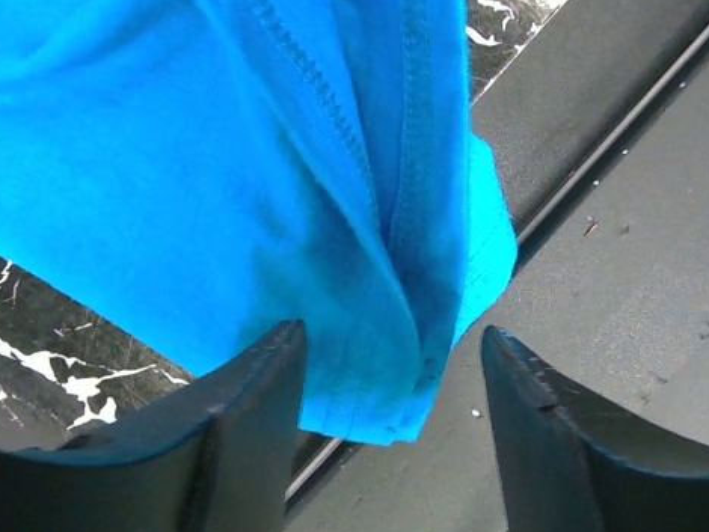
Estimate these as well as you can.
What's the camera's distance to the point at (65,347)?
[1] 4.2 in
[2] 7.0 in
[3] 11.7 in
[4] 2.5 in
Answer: 2
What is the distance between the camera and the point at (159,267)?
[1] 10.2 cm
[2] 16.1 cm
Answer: 2
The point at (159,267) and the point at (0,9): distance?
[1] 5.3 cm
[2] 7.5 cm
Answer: 2
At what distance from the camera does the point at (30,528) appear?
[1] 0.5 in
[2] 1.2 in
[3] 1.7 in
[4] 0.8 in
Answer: 3
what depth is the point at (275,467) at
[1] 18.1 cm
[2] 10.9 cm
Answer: 2
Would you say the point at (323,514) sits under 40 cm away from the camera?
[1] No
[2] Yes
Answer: 2
